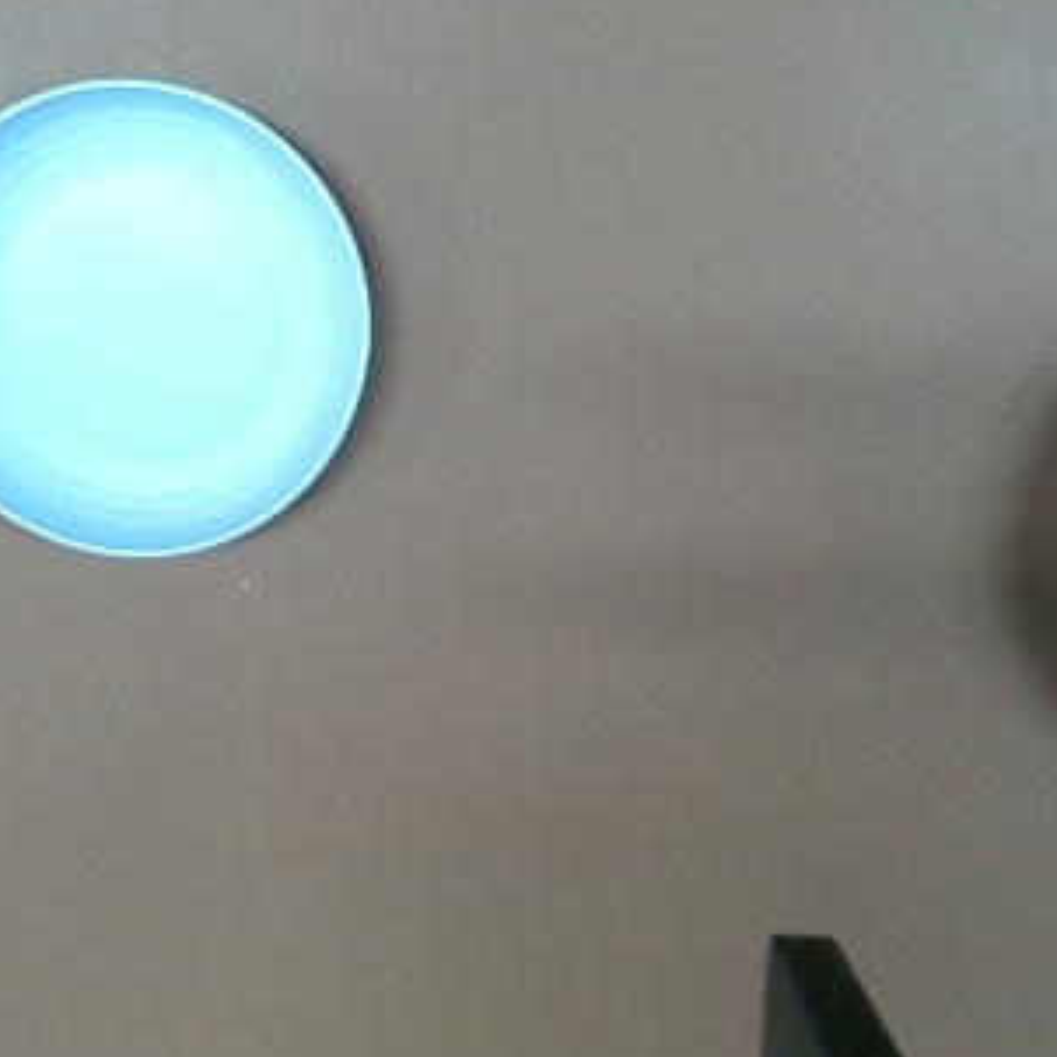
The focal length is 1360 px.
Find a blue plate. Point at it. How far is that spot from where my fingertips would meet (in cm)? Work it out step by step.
Where the fingertips would meet: at (367, 1014), depth ≈ 16.4 cm
Blue plate: at (134, 295), depth ≈ 58.2 cm
Forward = object depth − fingertip depth = 58.2 − 16.4 = 41.8 cm
Right of the fingertips ≈ -12.6 cm
Down from the fingertips ≈ -15.1 cm
Straight-line distance = √(forward² + right² + down²) = √(41.8² + (-12.6)² + (-15.1)²) = 46.2 cm
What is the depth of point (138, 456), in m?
0.594
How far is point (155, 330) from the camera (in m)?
0.585
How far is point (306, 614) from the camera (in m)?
0.618
